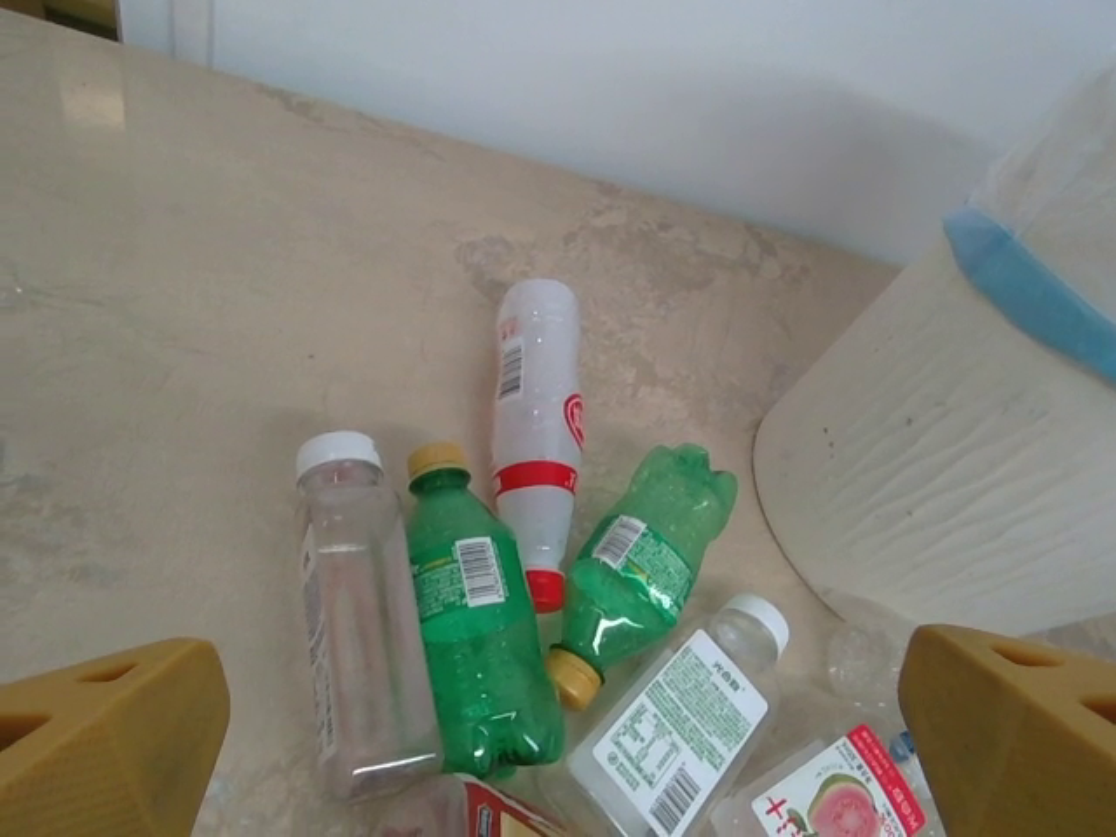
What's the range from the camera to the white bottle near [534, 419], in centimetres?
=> 38.6 centimetres
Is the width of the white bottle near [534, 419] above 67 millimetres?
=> no
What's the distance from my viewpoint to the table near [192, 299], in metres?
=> 0.395 metres
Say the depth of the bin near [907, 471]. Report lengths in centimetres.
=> 37.4 centimetres
